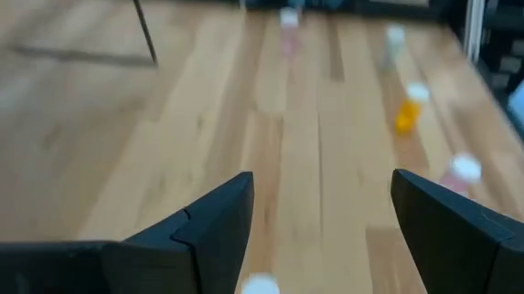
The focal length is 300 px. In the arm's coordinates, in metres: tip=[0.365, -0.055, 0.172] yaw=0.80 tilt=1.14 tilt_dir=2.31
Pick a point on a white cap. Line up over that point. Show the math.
White cap: at (466, 166)
Where the gripper would land: below the picture
Gap right in the picture ≈ 0.166 m
Gap up in the picture ≈ 0.111 m
Picture right, in the arm's axes = (cos(yaw), sin(yaw)) = (cos(0.80), sin(0.80)) = (0.697, 0.717)
Picture up, in the arm's axes = (-sin(yaw), cos(yaw)) = (-0.717, 0.697)
Move = gap right × picture right + gap up × picture up = 0.166 × (0.697, 0.717) + 0.111 × (-0.717, 0.697) = (0.036, 0.196) m
Target = tip + move = (0.365, -0.055) + (0.036, 0.196) = (0.401, 0.141) m
Distance to move = √(0.036² + 0.196²) = 0.199 m
Lined up to begin with (within 0.02 m)? 0.199 ≥ 0.02, so no
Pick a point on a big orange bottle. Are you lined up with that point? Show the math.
Big orange bottle: at (417, 91)
Where the gripper would land: below the picture
Gap right in the picture ≈ 0.150 m
Gap up in the picture ≈ 0.223 m
Picture right, in the arm's axes = (cos(yaw), sin(yaw)) = (cos(0.80), sin(0.80)) = (0.697, 0.717)
Picture up, in the arm's axes = (-sin(yaw), cos(yaw)) = (-0.717, 0.697)
Move = gap right × picture right + gap up × picture up = 0.150 × (0.697, 0.717) + 0.223 × (-0.717, 0.697) = (-0.055, 0.263) m
Target = tip + move = (0.365, -0.055) + (-0.055, 0.263) = (0.310, 0.208) m
Distance to move = √((-0.055)² + 0.263²) = 0.269 m
Lined up (within 0.02 m)? 0.269 ≥ 0.02, so no
